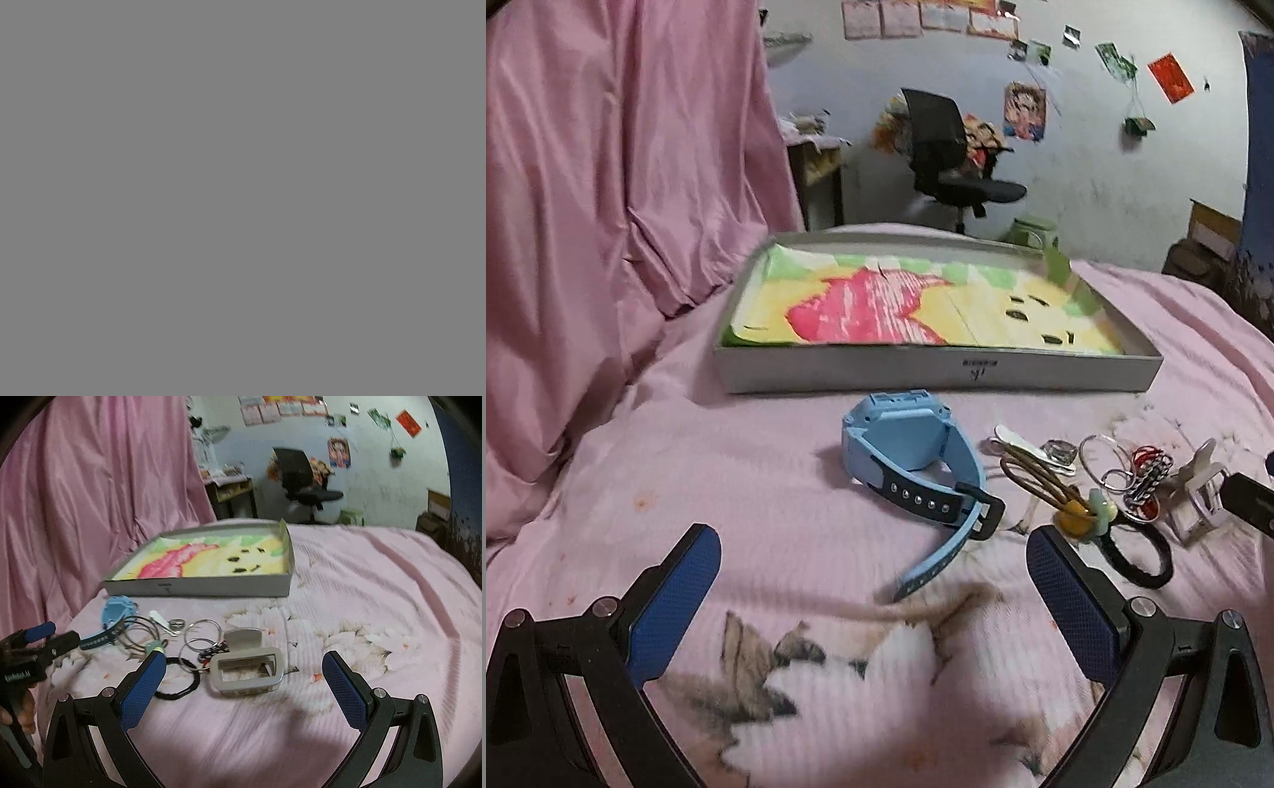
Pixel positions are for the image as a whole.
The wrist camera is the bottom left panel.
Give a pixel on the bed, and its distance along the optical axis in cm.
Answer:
(376, 592), 23.9 cm

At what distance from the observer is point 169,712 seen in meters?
0.141

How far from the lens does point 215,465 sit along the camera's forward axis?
189.3 centimetres

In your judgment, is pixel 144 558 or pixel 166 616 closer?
pixel 166 616

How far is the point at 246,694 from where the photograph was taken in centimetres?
15.3

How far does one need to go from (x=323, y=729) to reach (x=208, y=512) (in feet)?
3.708

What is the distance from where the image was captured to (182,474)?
917 mm

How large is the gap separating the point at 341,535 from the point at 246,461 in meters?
2.130

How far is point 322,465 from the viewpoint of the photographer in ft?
5.425

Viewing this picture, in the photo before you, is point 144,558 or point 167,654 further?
point 144,558

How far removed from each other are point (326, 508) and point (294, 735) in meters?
2.389

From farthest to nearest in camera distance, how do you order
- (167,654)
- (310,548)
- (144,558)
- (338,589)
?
1. (144,558)
2. (310,548)
3. (338,589)
4. (167,654)

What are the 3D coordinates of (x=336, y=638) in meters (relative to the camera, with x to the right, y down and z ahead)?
(0.107, 0.044, 0.189)

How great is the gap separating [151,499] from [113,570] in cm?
77.7

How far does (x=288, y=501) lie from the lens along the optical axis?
2081 mm

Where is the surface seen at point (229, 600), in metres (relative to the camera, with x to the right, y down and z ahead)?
(-0.019, 0.002, 0.270)

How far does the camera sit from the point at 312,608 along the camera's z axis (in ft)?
0.769

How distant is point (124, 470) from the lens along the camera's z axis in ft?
2.157
